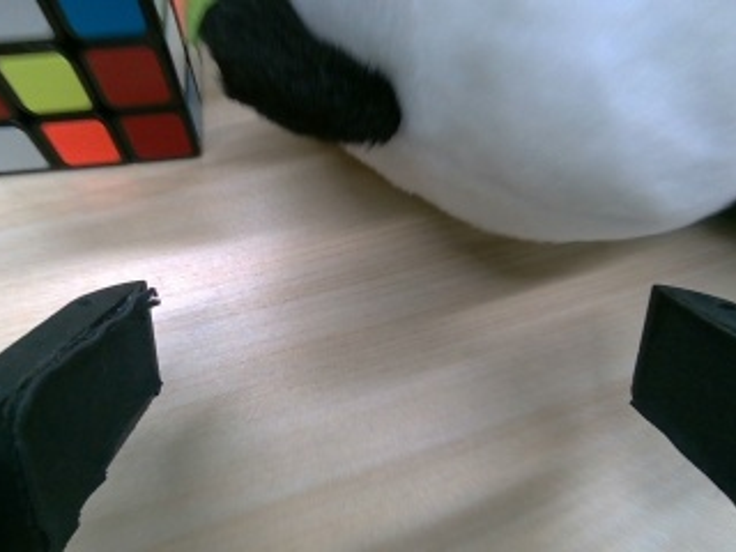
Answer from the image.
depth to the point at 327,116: 78 millimetres
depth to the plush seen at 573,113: 68 millimetres
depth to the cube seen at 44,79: 106 millimetres
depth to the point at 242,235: 128 millimetres
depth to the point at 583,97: 67 millimetres
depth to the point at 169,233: 127 millimetres
